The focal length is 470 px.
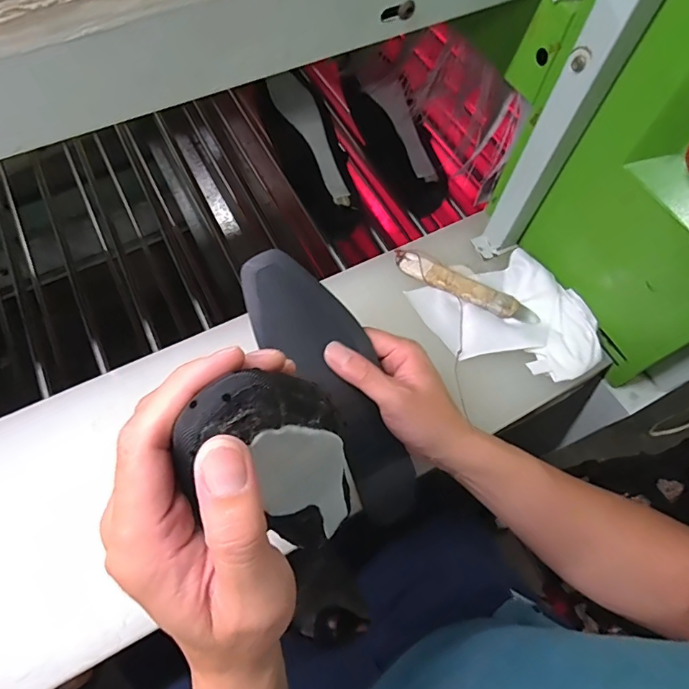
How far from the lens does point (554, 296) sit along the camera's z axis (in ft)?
1.731

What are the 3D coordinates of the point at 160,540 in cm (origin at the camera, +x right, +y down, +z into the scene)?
(-7.0, 7.4, 18.0)

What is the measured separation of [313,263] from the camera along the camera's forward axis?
87.3 cm

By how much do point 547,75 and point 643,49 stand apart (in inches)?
3.61

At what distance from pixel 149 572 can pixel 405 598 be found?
0.450 metres

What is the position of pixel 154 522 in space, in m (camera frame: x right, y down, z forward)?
(-0.073, 0.068, 0.180)

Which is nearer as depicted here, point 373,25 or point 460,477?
point 373,25

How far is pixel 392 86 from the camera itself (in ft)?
2.095

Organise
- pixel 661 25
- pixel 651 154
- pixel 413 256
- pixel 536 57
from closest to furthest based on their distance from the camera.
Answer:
1. pixel 661 25
2. pixel 651 154
3. pixel 536 57
4. pixel 413 256

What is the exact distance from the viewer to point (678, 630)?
364 millimetres

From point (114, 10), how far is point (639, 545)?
50.5cm

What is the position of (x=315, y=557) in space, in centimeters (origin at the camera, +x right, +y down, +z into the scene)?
(-6.4, 45.7, 102.7)

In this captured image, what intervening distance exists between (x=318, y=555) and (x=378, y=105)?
2.886 ft

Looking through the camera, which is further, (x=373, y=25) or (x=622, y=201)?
(x=622, y=201)

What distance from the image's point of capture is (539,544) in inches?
16.04

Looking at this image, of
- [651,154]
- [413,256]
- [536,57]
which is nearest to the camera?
[651,154]

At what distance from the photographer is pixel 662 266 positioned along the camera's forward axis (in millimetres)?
422

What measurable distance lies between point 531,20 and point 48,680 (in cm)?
68.7

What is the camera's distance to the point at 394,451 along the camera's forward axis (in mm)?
425

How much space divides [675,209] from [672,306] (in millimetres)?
92

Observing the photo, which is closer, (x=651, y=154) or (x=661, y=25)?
(x=661, y=25)

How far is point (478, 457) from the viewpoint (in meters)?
0.394

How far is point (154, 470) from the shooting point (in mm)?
183
